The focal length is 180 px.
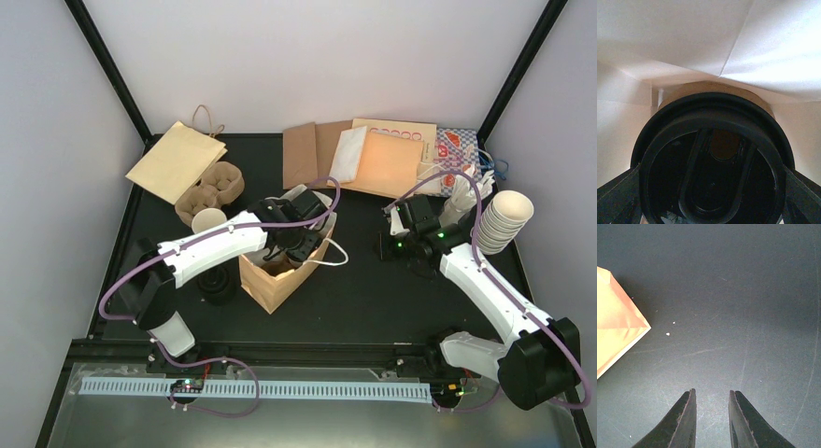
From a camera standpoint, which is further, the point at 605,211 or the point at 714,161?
the point at 714,161

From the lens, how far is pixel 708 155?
0.083m

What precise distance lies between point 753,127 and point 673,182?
3.9cm

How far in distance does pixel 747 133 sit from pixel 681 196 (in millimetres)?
43

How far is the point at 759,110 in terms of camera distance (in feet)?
0.284

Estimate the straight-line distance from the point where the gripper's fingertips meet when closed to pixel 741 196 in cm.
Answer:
1.8

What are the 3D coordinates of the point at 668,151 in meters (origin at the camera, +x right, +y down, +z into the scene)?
(-0.018, 0.018, 0.082)

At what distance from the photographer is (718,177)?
0.271ft

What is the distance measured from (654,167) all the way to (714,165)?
27mm

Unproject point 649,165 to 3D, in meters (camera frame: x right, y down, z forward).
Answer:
(-0.026, 0.024, 0.081)

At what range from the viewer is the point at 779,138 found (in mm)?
90

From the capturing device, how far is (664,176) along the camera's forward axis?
0.086m

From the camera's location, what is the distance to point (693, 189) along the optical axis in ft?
0.271

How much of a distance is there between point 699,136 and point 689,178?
0.064 feet

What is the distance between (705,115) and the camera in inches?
3.04

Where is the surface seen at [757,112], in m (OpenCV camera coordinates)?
(0.023, 0.000, 0.087)

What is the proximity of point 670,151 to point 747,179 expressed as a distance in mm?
35

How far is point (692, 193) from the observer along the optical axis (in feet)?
0.270

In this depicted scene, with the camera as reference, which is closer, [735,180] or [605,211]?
[605,211]

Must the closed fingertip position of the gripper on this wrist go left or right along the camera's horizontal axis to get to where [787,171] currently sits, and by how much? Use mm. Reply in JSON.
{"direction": "right", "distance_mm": 33}

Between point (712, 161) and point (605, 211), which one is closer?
point (605, 211)

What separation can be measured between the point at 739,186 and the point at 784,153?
0.029 metres

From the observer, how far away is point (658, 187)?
86 millimetres

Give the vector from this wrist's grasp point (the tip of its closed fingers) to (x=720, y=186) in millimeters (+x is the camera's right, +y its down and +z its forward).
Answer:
(4, 0, -13)
